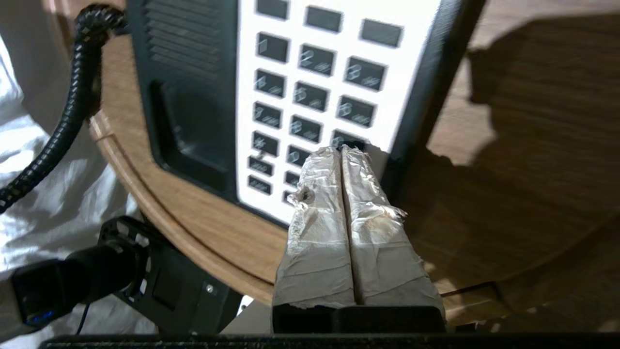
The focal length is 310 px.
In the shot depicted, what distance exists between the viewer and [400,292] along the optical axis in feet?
0.238

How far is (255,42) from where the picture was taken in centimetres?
13.4

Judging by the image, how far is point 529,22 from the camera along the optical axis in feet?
0.386

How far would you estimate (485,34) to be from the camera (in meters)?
0.126

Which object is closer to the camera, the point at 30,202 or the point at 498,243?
the point at 498,243

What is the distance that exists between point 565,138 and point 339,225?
10.9 centimetres

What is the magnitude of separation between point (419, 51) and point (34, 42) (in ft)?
1.965

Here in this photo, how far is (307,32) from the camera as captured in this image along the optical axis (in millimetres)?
122

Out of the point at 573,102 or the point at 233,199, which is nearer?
the point at 573,102

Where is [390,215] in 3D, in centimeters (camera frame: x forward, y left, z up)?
(9.1, -2.3, -1.2)

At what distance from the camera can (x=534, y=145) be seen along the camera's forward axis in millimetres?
134

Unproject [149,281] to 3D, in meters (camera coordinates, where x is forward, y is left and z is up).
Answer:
(0.527, 0.273, -0.179)

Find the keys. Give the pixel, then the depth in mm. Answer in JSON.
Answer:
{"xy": [310, 91], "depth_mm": 132}

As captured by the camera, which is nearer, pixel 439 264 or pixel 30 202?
pixel 439 264

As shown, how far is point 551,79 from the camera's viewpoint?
12.2cm

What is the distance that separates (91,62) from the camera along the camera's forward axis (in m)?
0.233

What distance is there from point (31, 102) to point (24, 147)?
0.250 ft

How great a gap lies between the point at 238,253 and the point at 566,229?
0.210 meters
